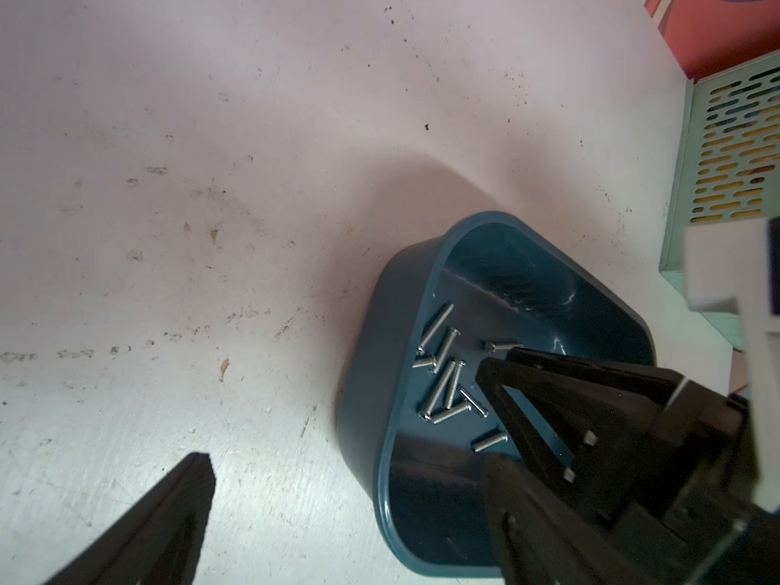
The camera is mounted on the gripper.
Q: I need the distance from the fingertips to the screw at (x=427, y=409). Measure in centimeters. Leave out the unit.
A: 14
